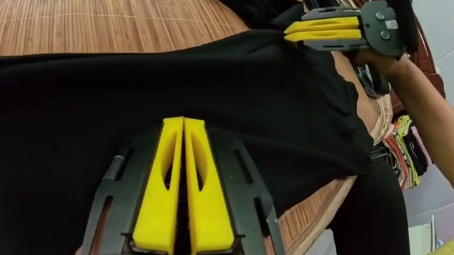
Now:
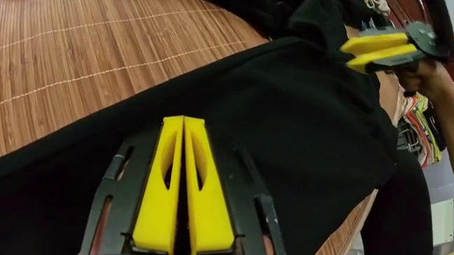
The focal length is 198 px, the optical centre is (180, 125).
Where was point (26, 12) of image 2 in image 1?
out of view
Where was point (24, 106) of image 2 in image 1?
[48, 25]
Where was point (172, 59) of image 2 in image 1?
[172, 21]
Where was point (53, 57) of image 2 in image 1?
[79, 0]
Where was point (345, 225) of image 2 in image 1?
[318, 199]
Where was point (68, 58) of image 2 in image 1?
[91, 2]
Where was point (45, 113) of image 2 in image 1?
[66, 32]
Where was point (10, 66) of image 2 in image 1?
out of view
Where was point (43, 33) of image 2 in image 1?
out of view
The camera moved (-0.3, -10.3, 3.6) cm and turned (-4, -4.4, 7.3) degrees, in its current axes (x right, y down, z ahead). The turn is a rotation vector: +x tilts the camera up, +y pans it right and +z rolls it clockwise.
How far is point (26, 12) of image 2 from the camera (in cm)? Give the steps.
Same point in image 1: out of view, so can't triangulate
Depth ≈ 20.9 cm
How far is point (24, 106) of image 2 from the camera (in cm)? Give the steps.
Same point in image 1: (48, 25)
Lens distortion: too large to triangulate
Depth ≈ 17.6 cm
